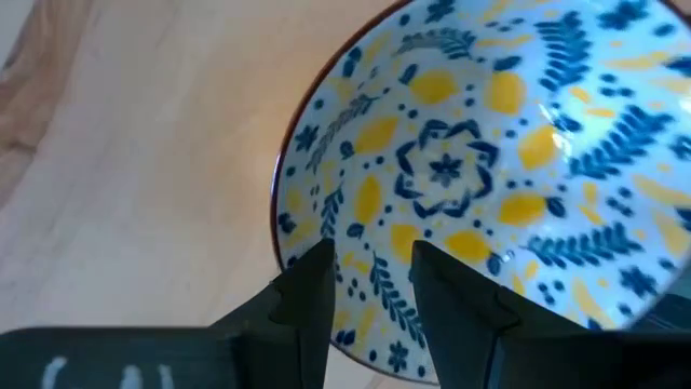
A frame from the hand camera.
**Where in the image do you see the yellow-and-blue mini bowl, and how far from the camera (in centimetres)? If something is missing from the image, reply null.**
x=487, y=185, 14.5 cm

